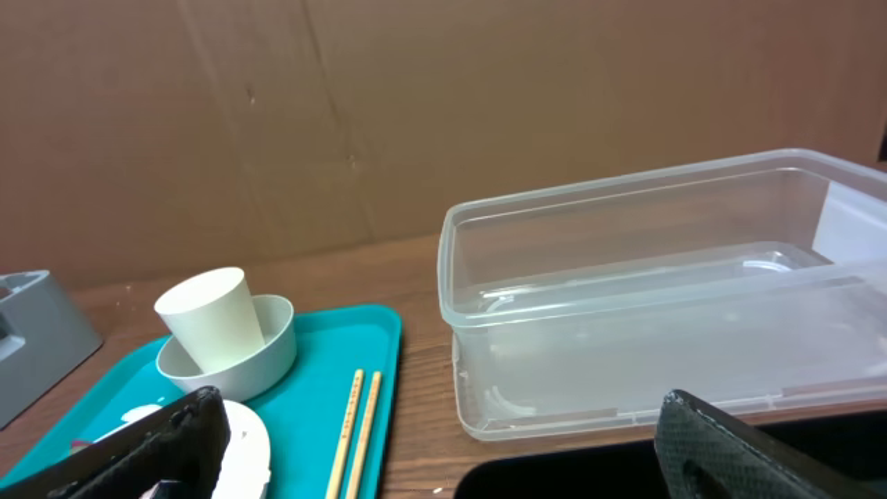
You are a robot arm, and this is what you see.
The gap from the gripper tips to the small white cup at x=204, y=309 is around 33.5 centimetres.
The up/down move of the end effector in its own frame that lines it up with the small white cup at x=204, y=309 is 12.8 centimetres down.
